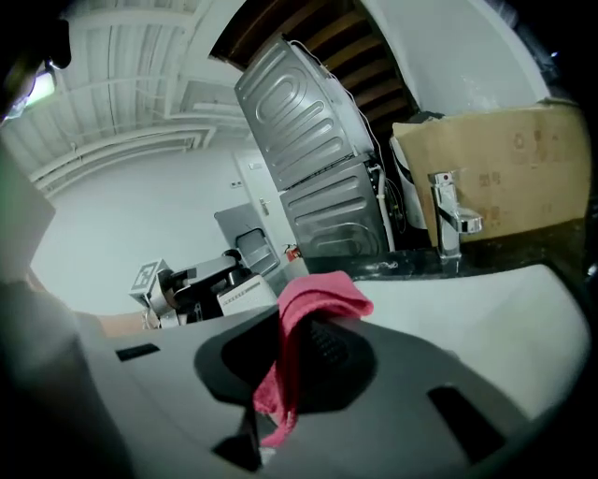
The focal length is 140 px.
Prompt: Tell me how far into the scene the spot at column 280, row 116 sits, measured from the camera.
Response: 0.586 m, roughly.

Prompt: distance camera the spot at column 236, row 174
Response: It's about 2.256 m away.

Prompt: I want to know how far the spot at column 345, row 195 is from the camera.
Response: Roughly 0.587 m.

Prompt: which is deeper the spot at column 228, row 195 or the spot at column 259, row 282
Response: The spot at column 228, row 195 is the more distant one.

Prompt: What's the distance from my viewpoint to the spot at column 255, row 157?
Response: Estimated at 2.586 m.

